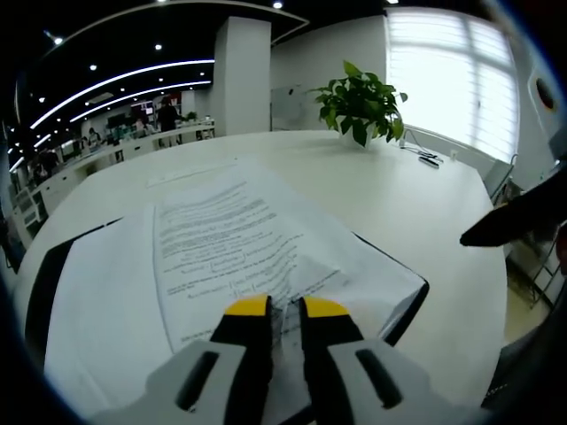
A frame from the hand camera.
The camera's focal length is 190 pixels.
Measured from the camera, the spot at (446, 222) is 220mm away.
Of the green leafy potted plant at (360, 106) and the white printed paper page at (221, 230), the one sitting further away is the green leafy potted plant.
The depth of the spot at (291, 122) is 3034mm.
